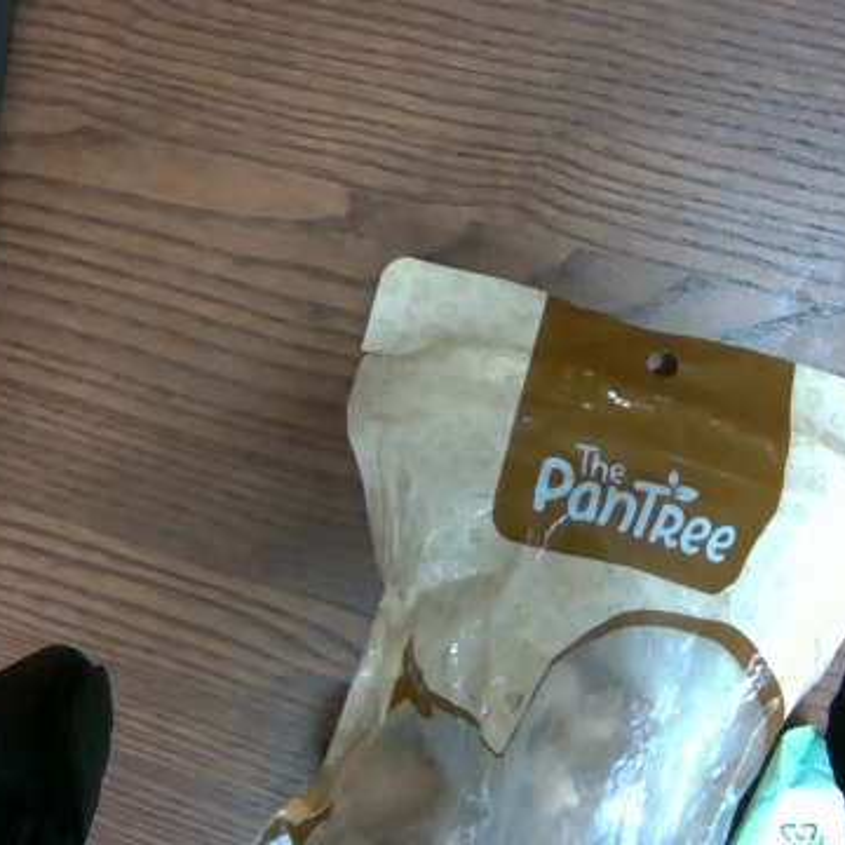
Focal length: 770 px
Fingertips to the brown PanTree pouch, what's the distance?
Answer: I estimate 10.0 cm.
